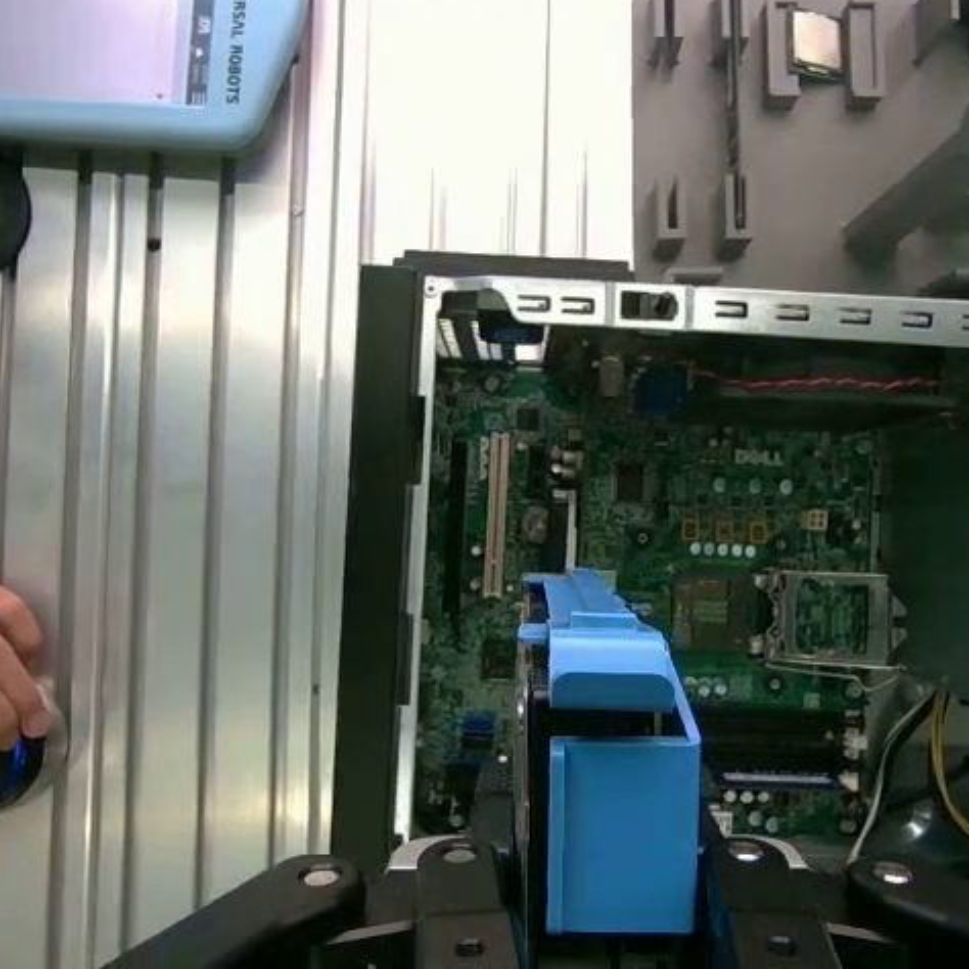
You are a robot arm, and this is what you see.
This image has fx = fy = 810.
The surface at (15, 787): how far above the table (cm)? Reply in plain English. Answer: Relative to the table, the height of the surface at (15, 787) is 2.4 cm.
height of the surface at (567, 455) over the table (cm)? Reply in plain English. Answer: The surface at (567, 455) is 2.4 cm above the table.
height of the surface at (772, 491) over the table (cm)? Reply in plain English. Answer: Relative to the table, the height of the surface at (772, 491) is 1.7 cm.
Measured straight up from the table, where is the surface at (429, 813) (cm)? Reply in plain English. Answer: Relative to the table, the height of the surface at (429, 813) is 3.8 cm.
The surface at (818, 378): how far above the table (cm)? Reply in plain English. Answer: The surface at (818, 378) is 16.2 cm above the table.
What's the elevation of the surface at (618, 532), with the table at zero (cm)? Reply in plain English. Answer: Relative to the table, the height of the surface at (618, 532) is 1.7 cm.
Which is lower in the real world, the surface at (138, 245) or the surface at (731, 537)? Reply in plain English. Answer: Of the surface at (138, 245) and the surface at (731, 537), the surface at (138, 245) is lower.
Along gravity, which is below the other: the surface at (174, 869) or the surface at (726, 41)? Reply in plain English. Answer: The one that's lower is the surface at (174, 869).
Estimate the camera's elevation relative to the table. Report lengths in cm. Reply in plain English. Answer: The camera is 45.2 cm above the table.
